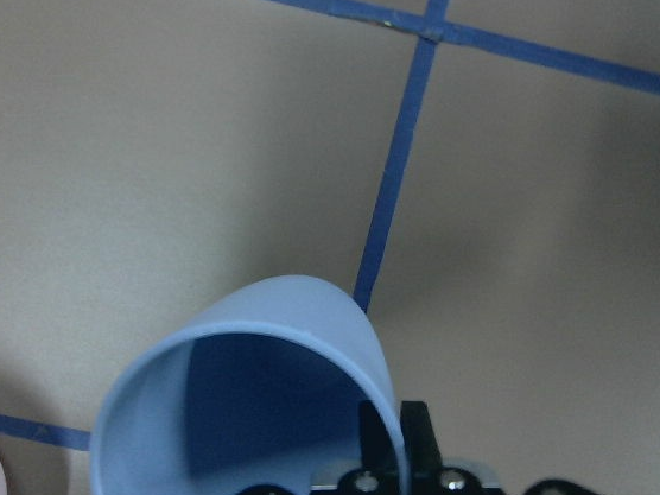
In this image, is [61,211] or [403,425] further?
[61,211]

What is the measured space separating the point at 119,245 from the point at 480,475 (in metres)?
0.191

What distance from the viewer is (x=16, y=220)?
25.4 cm

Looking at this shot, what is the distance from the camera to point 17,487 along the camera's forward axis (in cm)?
26.5

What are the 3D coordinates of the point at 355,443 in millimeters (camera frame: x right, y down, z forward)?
(9, 68, 191)

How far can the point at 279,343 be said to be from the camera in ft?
0.797

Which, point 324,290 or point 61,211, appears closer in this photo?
point 324,290

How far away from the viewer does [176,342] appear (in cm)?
13.7

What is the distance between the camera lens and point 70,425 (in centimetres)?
26.2

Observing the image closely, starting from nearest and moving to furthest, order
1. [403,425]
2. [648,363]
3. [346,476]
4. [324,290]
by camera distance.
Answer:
[346,476]
[403,425]
[324,290]
[648,363]

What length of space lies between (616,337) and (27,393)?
0.274 meters

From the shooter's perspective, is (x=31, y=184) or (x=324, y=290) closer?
(x=324, y=290)

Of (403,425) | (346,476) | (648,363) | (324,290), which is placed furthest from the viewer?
(648,363)

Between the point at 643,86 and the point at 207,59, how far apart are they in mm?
193

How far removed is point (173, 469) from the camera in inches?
6.62

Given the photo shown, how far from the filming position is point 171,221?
0.823 feet

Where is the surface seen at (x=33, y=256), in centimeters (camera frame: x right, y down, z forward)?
(-13.5, 0.4, 25.5)

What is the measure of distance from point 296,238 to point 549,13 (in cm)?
14.9

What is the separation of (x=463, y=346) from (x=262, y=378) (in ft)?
0.301

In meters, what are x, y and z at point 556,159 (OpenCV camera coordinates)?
(0.101, -0.039, 0.241)

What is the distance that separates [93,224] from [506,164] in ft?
0.617

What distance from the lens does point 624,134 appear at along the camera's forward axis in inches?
9.37

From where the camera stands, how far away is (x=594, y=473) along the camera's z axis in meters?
0.257
